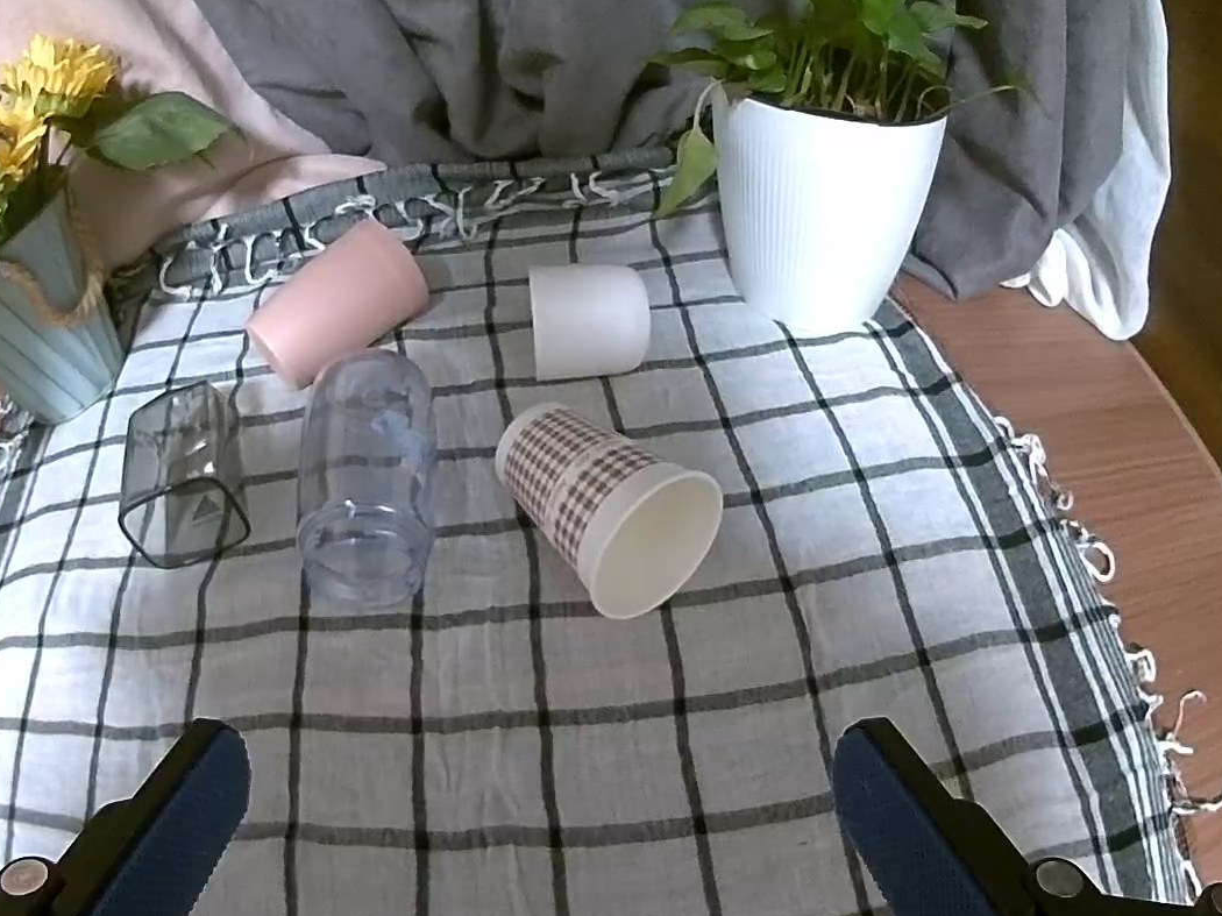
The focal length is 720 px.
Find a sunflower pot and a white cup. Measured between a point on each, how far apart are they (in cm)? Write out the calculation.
Sunflower pot: at (33, 336), depth ≈ 40.0 cm
White cup: at (591, 322), depth ≈ 37.6 cm
Difference in the image plane ≈ 38.3 cm
Depth difference = 40.0 - 37.6 = 2.4 cm
Straight-line distance = √(difference in the image plane² + depth difference²) = √(38.3² + 2.4²) = 38.4 cm
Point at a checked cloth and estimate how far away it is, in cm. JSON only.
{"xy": [530, 886], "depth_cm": 25.8}
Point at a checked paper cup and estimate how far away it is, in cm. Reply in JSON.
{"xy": [610, 504], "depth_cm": 28.3}
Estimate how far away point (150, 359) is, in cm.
49.6
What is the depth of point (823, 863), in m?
0.246
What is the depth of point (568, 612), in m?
0.329
